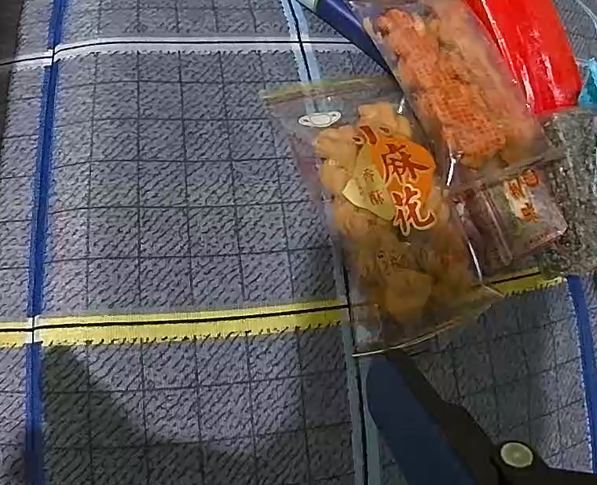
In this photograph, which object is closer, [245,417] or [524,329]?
[245,417]

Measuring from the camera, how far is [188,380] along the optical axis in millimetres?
140

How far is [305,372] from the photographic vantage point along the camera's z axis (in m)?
0.149

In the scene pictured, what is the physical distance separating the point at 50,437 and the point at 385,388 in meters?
0.097

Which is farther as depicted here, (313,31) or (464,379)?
(313,31)

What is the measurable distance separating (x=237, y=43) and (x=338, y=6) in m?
0.046

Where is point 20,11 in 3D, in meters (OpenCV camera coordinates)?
(-0.118, -0.104, 0.170)

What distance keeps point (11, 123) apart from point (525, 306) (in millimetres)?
209

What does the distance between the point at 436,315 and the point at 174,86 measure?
0.405ft

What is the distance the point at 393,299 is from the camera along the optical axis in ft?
0.485

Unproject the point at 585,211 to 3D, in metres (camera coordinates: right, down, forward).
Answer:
(0.108, -0.009, 0.157)

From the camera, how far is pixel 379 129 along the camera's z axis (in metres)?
0.161

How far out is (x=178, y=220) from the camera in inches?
6.11

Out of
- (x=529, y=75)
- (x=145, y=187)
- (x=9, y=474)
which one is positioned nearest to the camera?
(x=9, y=474)

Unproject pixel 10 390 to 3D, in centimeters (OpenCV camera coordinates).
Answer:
(-8.6, 4.8, 12.5)

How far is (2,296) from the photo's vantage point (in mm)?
134

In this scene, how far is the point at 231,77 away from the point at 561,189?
0.133m

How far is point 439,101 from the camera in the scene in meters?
0.152

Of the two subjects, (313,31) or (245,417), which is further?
(313,31)

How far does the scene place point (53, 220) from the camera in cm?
14.5

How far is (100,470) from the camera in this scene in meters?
0.124

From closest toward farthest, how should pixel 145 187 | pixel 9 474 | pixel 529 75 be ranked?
pixel 9 474 < pixel 145 187 < pixel 529 75

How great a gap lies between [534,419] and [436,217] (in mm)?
89
